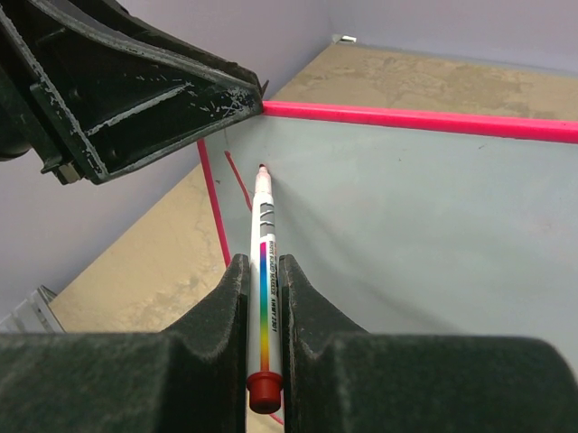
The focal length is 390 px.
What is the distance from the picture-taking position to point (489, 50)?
646mm

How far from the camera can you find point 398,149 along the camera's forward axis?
16.9 centimetres

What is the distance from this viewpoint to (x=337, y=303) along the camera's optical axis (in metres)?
0.239

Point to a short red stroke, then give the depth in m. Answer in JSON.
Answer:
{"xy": [238, 185], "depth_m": 0.236}

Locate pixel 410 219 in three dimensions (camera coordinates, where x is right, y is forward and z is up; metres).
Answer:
(0.056, 0.183, -0.001)

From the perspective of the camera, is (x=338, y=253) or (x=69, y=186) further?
(x=69, y=186)

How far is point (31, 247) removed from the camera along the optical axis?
1.816 feet

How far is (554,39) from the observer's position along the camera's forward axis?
0.576 metres

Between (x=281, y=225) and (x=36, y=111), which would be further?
(x=281, y=225)

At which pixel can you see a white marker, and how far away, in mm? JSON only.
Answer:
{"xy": [263, 217], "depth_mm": 170}

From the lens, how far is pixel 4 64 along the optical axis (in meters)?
0.154

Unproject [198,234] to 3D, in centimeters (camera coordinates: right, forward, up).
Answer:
(-13.4, 57.3, -2.6)

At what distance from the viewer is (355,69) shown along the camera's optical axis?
0.723 metres

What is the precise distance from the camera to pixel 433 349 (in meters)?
0.035

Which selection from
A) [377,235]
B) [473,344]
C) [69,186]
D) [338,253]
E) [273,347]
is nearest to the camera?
[473,344]

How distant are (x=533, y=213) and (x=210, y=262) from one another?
435 mm

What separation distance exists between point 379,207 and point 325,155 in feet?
0.118

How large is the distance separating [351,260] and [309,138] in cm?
7.1

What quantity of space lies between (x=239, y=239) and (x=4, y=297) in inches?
19.54
